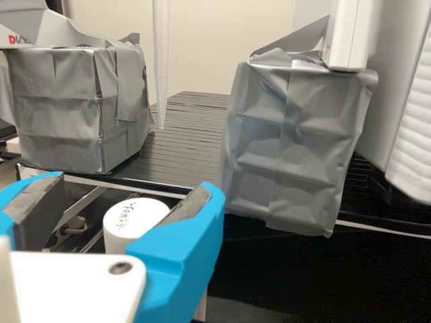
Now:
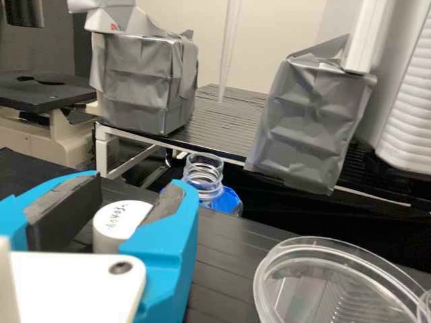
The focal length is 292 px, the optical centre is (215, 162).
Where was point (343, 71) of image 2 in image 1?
[328, 70]
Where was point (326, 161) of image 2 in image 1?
[319, 195]
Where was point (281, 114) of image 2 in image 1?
[248, 137]
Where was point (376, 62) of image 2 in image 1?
[372, 49]
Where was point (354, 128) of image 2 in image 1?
[352, 148]
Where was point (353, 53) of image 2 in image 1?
[339, 42]
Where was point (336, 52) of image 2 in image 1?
[315, 42]
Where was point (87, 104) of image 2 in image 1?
[7, 141]
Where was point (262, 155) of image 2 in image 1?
[231, 193]
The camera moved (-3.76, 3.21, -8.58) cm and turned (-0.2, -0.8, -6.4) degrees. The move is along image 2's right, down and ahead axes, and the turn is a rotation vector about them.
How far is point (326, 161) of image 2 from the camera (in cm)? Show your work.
Same point in image 1: (319, 195)
Lens distortion: small
Without the rotation = (319, 195) rotated by (0.2, 0.8, 6.4) degrees = (319, 206)
Disparity in y = 206 - 161 = 45 px
Pixels from centre = 206 - 162 = 44 px
Depth = (focal length * move down - pixels from centre * move ahead) / disparity = (292 * 3.21 - 44 * (-8.58)) / 45 = (937.32 - (-377.52)) / 45 = 1314.84 / 45 = 29.2 cm
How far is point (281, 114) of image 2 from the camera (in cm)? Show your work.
Same point in image 1: (248, 137)
Lens distortion: small
Without the rotation = (248, 137) rotated by (0.2, 0.8, 6.4) degrees = (255, 140)
Disparity in x = 255 - 281 = -26 px
Pixels from centre = 255 - 215 = 40 px
Depth = (focal length * move right - pixels from centre * move ahead) / disparity = (292 * (-3.76) - 40 * (-8.58)) / (-26) = (-1097.92 - (-343.2)) / (-26) = -754.72 / (-26) = 29.0 cm
